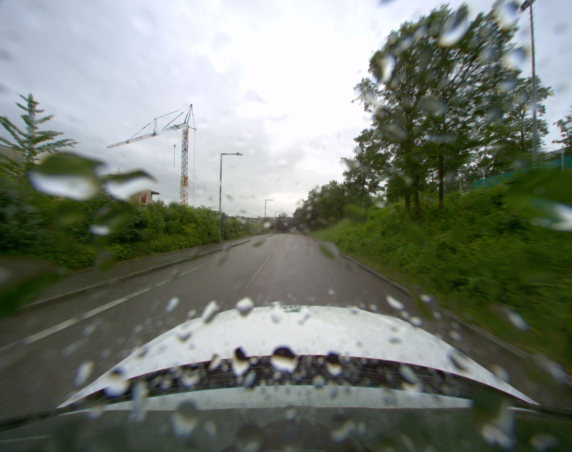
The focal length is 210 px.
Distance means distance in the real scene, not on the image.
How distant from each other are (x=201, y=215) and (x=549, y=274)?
17.0m

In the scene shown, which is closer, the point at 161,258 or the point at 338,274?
the point at 338,274

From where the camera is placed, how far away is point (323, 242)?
18918 millimetres

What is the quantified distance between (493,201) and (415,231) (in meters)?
2.20

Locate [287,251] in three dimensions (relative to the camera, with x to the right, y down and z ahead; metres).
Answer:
(-0.14, 1.63, 13.36)

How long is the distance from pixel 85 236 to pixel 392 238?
437 inches

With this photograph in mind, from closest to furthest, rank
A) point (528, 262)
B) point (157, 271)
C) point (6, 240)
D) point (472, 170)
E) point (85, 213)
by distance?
point (528, 262), point (6, 240), point (157, 271), point (85, 213), point (472, 170)

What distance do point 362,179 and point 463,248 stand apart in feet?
55.2

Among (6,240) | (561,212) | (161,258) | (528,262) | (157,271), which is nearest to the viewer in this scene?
(528,262)

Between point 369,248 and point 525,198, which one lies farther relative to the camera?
point 369,248

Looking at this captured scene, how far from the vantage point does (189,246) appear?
1413 centimetres

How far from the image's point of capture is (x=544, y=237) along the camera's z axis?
11.6 ft

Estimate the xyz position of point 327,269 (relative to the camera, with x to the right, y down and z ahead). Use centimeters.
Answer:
(130, 155, 747)

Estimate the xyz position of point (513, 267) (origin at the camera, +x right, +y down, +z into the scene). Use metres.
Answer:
(3.53, 0.66, 3.38)

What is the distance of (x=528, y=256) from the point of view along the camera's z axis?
3.30 m

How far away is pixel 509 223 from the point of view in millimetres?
4793

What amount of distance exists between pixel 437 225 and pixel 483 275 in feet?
11.2

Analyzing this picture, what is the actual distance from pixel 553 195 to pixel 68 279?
12.6 metres

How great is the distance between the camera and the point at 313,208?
4709 cm

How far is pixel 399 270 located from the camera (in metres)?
6.20

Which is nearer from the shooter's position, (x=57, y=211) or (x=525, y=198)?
(x=525, y=198)

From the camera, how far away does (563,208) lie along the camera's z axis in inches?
174

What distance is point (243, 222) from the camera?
32.0 metres
